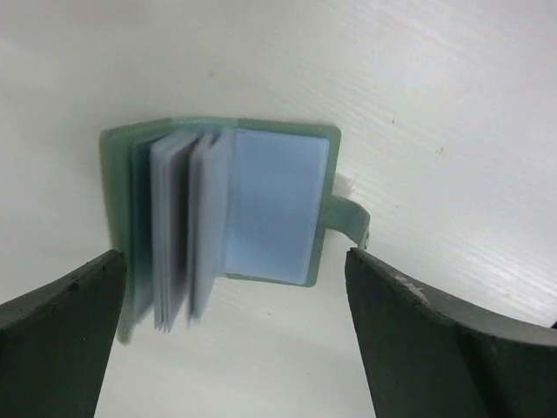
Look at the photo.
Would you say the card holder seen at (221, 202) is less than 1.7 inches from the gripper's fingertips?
no
